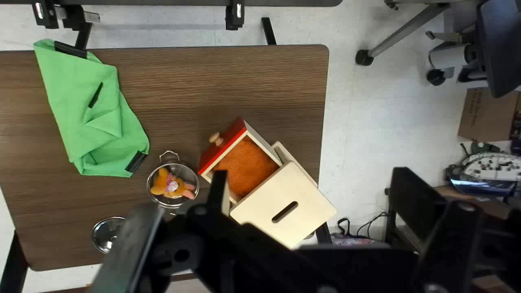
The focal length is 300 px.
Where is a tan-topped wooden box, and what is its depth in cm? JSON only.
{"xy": [277, 197], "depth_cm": 52.6}
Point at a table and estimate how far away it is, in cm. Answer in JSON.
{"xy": [183, 89], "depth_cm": 54.1}
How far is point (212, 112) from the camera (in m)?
0.56
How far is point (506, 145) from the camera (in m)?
1.45
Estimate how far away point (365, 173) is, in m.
1.46
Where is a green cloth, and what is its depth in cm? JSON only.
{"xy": [97, 125], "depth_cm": 51.8}
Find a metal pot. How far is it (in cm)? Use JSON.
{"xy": [184, 173], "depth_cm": 58.6}
